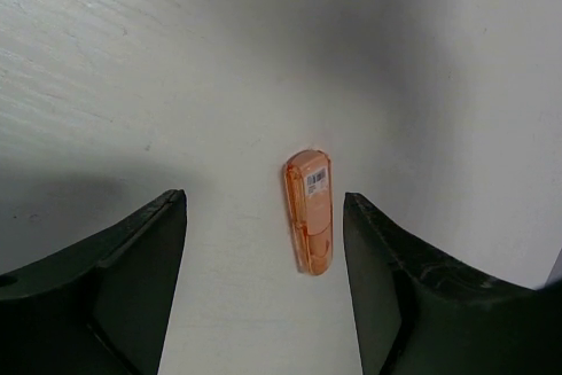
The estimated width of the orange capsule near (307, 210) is 3 cm.
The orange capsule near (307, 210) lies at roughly 26 cm from the camera.
